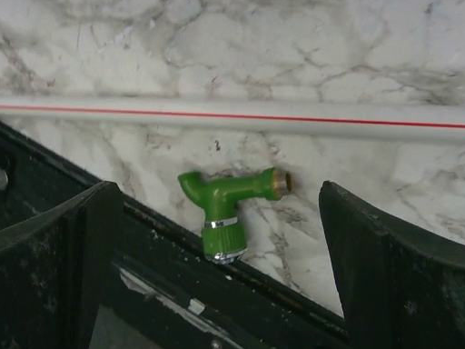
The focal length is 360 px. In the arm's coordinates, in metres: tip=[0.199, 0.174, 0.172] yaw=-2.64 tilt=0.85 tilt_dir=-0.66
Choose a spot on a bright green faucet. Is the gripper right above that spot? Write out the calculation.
Bright green faucet: at (218, 195)
Where the gripper would land: (306, 147)
Offset right in the picture: about -0.071 m
Offset up in the picture: about -0.041 m
Picture right, in the arm's axes = (cos(yaw), sin(yaw)) = (cos(-2.64), sin(-2.64)) = (-0.877, -0.481)
Picture up, in the arm's axes = (-sin(yaw), cos(yaw)) = (0.481, -0.877)
Move = offset right * picture right + offset up * picture up = -0.071 * (-0.877, -0.481) + (-0.041) * (0.481, -0.877) = (0.043, 0.070) m
New position = tip + move = (0.199, 0.174) + (0.043, 0.070) = (0.242, 0.244) m
Distance to move = sqrt(0.043^2 + 0.070^2) = 0.082 m
Lined up (within 0.02 m)? 0.082 >= 0.02, so no
